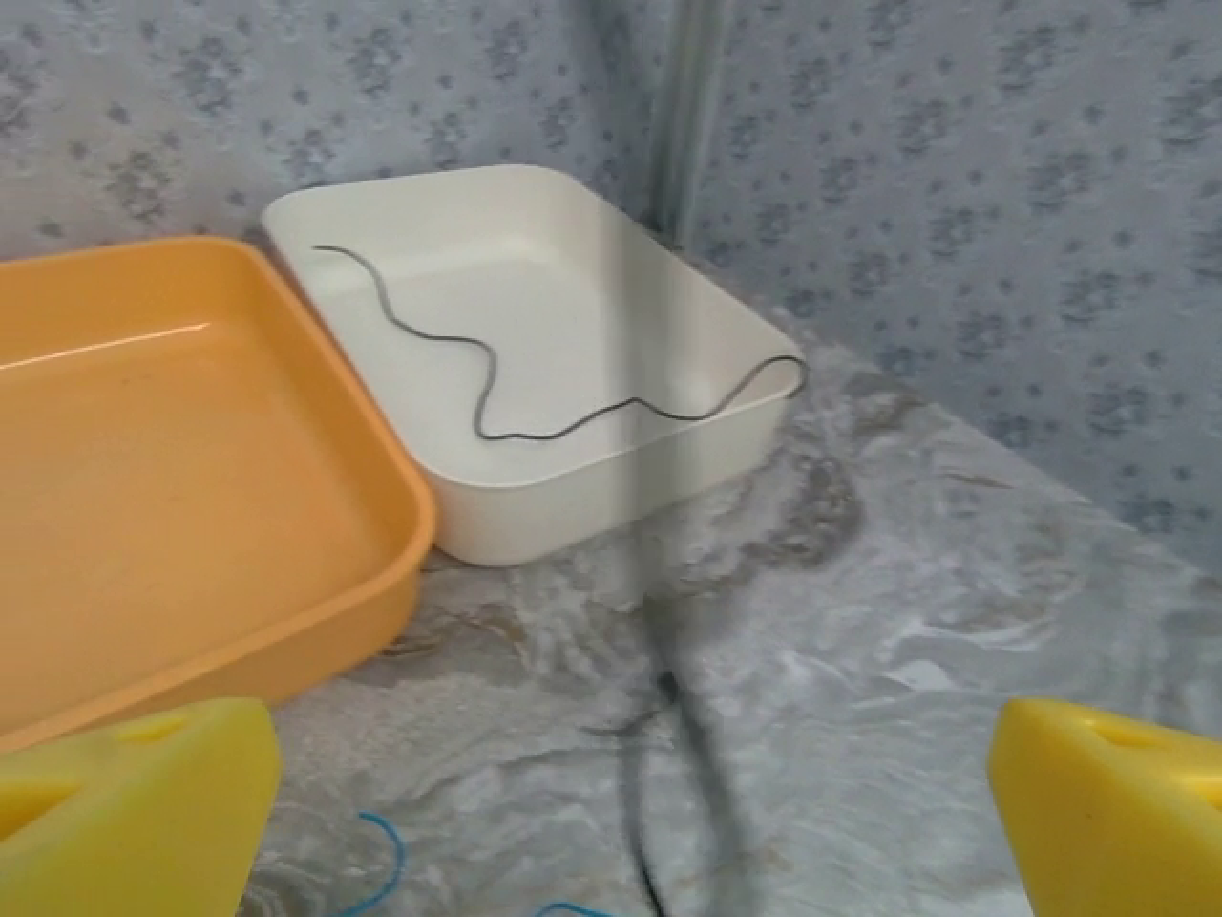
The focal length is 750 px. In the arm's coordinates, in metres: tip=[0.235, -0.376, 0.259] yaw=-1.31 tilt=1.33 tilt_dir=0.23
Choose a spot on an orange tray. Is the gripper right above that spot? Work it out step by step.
Orange tray: pixel (218, 516)
Spot straight below the gripper: below the image
Offset right in the image ≈ -0.200 m
Offset up in the image ≈ 0.247 m
Image right, in the arm's axes = (cos(yaw), sin(yaw)) = (cos(-1.31), sin(-1.31)) = (0.258, -0.966)
Image up, in the arm's axes = (-sin(yaw), cos(yaw)) = (0.966, 0.258)
Move = offset right * image right + offset up * image up = -0.200 * (0.258, -0.966) + 0.247 * (0.966, 0.258) = (0.187, 0.257) m
New position = tip + move = (0.235, -0.376) + (0.187, 0.257) = (0.422, -0.119) m
Distance to move = sqrt(0.187^2 + 0.257^2) = 0.318 m
Lined up (within 0.02 m)? 0.318 >= 0.02, so no
